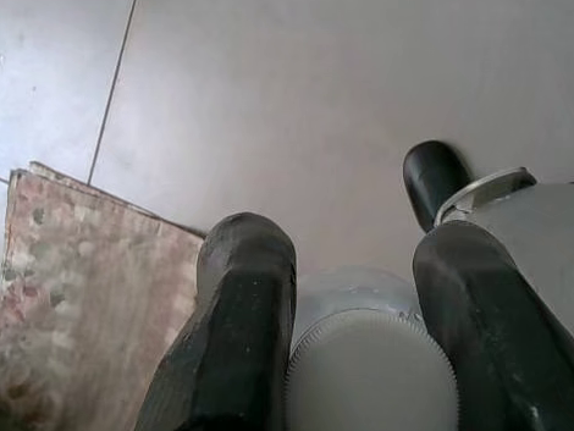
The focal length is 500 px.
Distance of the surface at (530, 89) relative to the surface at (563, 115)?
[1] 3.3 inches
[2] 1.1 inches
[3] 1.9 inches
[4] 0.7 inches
3
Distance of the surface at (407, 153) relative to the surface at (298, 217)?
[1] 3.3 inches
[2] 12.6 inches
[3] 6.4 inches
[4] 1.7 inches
3
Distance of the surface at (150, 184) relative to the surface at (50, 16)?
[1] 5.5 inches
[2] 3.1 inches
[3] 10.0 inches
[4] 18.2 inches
3
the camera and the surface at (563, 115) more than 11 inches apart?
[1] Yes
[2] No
1
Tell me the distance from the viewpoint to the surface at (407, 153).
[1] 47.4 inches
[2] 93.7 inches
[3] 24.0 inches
3
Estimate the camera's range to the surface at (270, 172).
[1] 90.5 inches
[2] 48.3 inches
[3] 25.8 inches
3
